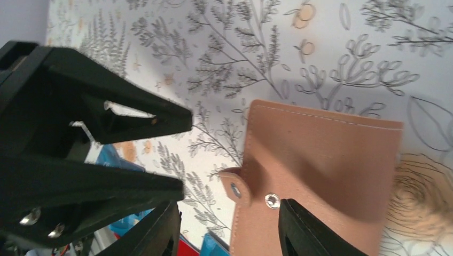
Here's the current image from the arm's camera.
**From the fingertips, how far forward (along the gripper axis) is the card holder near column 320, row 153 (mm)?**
21 mm.

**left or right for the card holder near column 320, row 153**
Right.

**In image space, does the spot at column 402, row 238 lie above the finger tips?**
No.

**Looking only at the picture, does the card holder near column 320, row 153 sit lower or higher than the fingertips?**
Higher.

